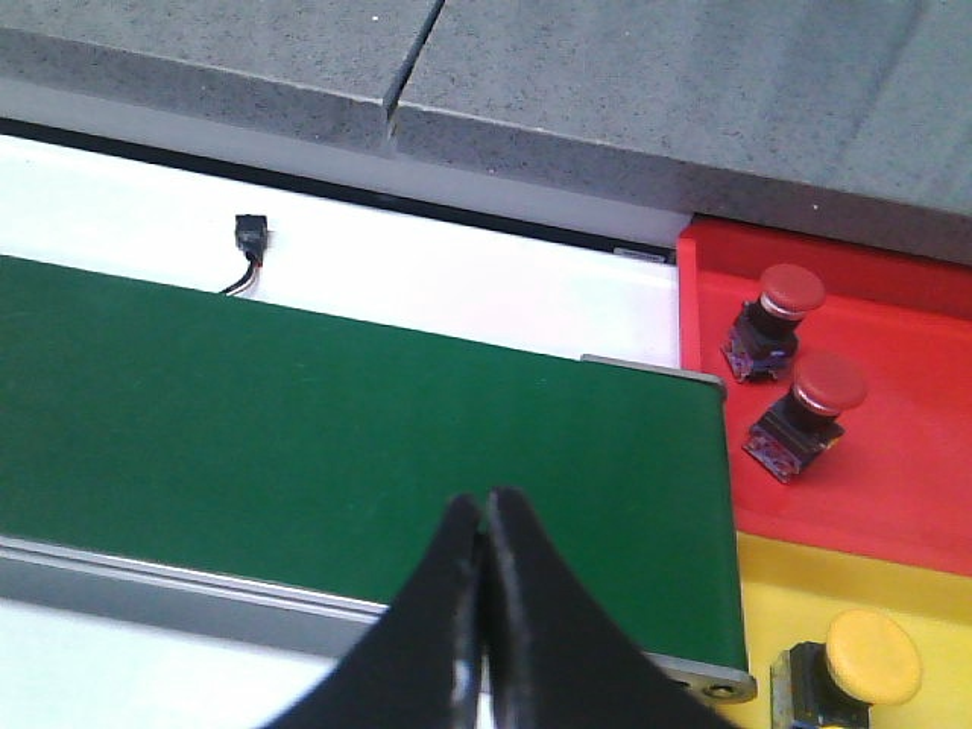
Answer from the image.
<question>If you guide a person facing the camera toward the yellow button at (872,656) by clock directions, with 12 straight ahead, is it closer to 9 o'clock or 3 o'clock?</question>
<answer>9 o'clock.</answer>
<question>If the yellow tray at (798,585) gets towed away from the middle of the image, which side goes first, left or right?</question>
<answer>Right.</answer>
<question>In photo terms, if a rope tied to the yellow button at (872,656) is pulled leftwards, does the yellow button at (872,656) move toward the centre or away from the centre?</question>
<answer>Toward the centre.</answer>
